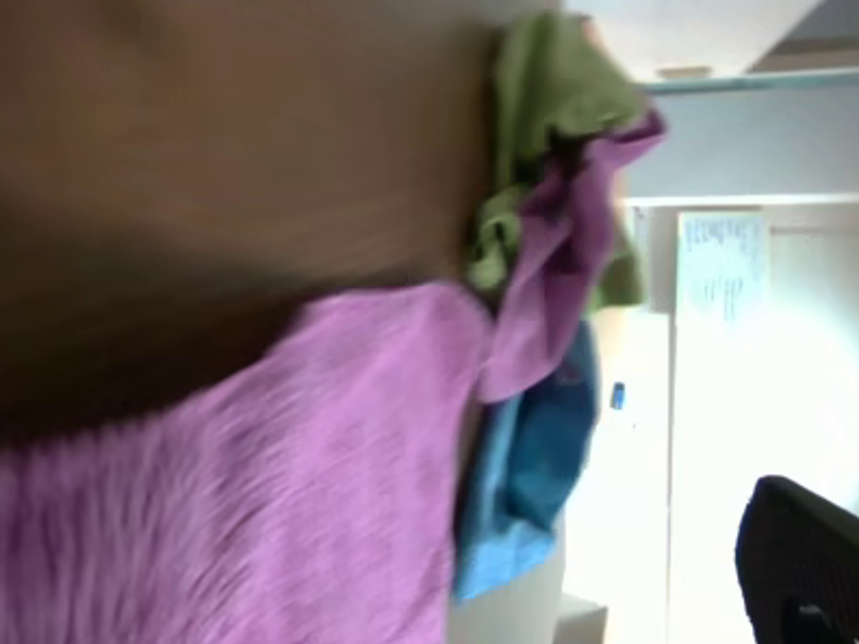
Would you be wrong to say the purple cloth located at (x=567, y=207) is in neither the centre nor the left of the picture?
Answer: no
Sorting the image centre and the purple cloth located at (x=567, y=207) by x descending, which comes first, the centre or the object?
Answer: the object
